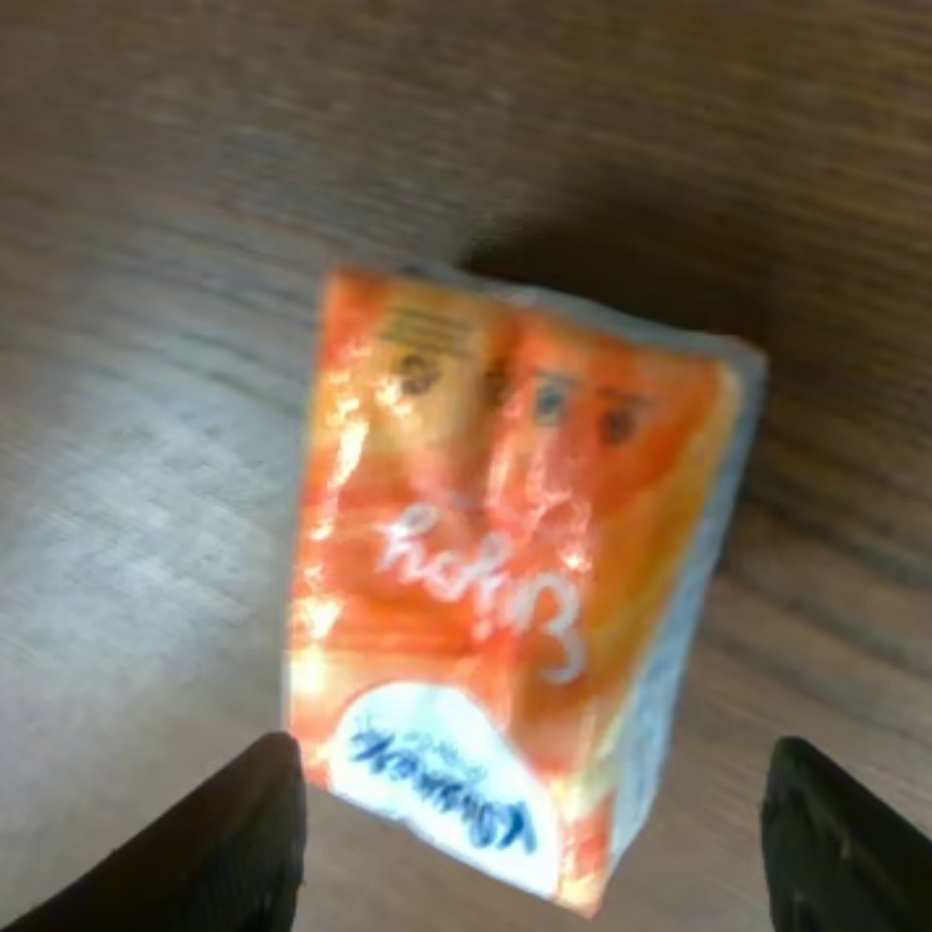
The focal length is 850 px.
Q1. up or down, end-effector frame, gripper line to the orange plastic-wrapped packet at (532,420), how far
A rough figure will do. Use a full sentence.
A1. In the wrist camera image, the vertical offset of the orange plastic-wrapped packet from the gripper's pointing line is 4 centimetres up.

Q2. Estimate depth: the orange plastic-wrapped packet. A rough figure will do. Use a full sentence.
A2. Measured from the camera, the orange plastic-wrapped packet is 9 centimetres away.

